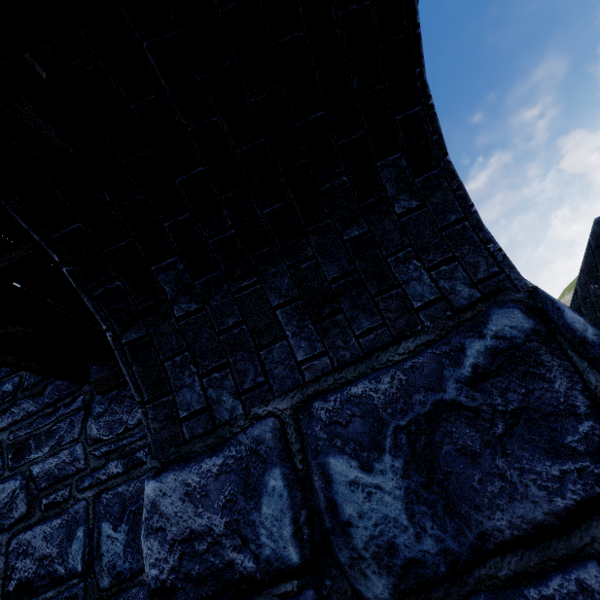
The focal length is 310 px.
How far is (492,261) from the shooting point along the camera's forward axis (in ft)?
5.43

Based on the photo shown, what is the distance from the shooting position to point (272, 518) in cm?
137

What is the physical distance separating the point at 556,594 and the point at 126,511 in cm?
337

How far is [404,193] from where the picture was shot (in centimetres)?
174

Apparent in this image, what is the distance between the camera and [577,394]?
134cm

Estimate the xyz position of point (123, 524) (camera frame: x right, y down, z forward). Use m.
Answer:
(-1.68, 2.15, 2.98)

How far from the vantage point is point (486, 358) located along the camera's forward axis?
1.47 meters

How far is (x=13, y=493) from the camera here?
3327 mm

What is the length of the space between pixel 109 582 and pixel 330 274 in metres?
3.43

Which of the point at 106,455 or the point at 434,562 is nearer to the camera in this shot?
the point at 434,562

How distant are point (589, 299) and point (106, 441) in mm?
4906

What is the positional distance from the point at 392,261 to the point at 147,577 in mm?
1947

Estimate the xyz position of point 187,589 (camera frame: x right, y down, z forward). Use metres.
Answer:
(-0.48, 1.22, 1.32)

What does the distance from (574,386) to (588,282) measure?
1882 mm

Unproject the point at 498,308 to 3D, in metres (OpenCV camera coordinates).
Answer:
(0.99, 0.04, 1.56)

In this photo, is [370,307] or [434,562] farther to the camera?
[370,307]

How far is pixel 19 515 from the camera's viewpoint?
10.5ft

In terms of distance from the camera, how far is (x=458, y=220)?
5.69ft

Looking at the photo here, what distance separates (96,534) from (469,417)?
3582 millimetres

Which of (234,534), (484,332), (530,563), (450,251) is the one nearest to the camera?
(530,563)

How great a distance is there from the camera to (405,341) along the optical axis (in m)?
1.58

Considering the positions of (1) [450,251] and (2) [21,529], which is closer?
(1) [450,251]

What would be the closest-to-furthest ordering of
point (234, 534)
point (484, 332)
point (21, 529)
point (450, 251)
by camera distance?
point (234, 534)
point (484, 332)
point (450, 251)
point (21, 529)
